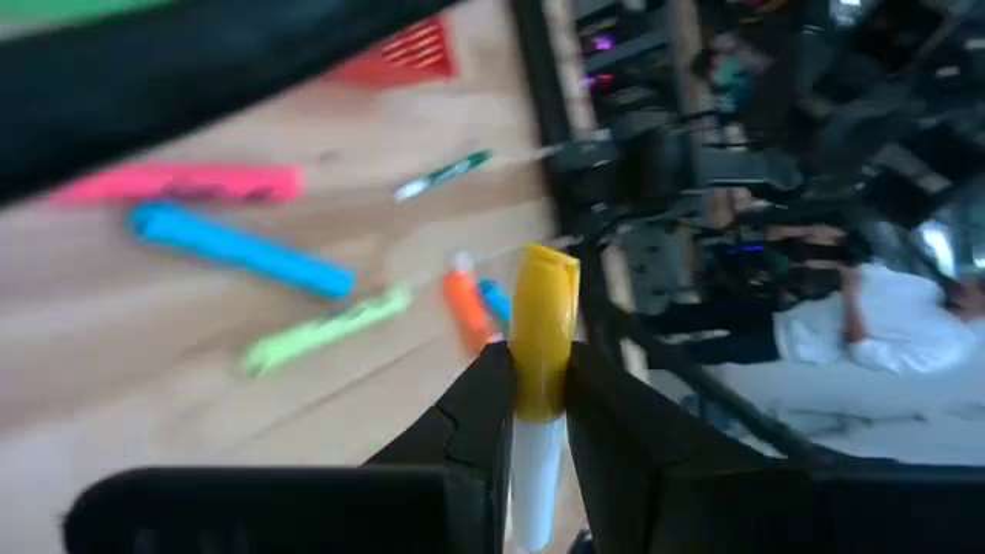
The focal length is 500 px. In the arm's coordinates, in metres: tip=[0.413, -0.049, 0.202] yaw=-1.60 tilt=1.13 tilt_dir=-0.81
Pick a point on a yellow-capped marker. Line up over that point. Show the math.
Yellow-capped marker: at (545, 299)
Spot straight below the gripper: (129, 414)
Offset right in the picture ≈ -0.016 m (as if seen from straight overhead; perspective puts the point's pixel right of the landing spot)
Offset up in the picture ≈ 0.010 m
Picture right, in the arm's axes = (cos(yaw), sin(yaw)) = (cos(-1.60), sin(-1.60)) = (-0.029, -1.000)
Picture up, in the arm's axes = (-sin(yaw), cos(yaw)) = (1.000, -0.029)
Move = offset right * picture right + offset up * picture up = -0.016 * (-0.029, -1.000) + 0.010 * (1.000, -0.029) = (0.010, 0.016) m
Target = tip + move = (0.413, -0.049) + (0.010, 0.016) = (0.423, -0.033) m
Distance to move = sqrt(0.010^2 + 0.016^2) = 0.019 m
Lined up before moving (within 0.02 m)? 0.019 < 0.02, so yes
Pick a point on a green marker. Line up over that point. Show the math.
Green marker: at (282, 347)
Spot straight below the gripper: (129, 414)
Offset right in the picture ≈ 0.059 m
Offset up in the picture ≈ 0.040 m
Picture right, in the arm's axes = (cos(yaw), sin(yaw)) = (cos(-1.60), sin(-1.60)) = (-0.029, -1.000)
Picture up, in the arm's axes = (-sin(yaw), cos(yaw)) = (1.000, -0.029)
Move = offset right * picture right + offset up * picture up = 0.059 * (-0.029, -1.000) + 0.040 * (1.000, -0.029) = (0.038, -0.060) m
Target = tip + move = (0.413, -0.049) + (0.038, -0.060) = (0.451, -0.109) m
Distance to move = sqrt(0.038^2 + (-0.060)^2) = 0.071 m
Lined up before moving (within 0.02 m)? 0.071 >= 0.02, so no
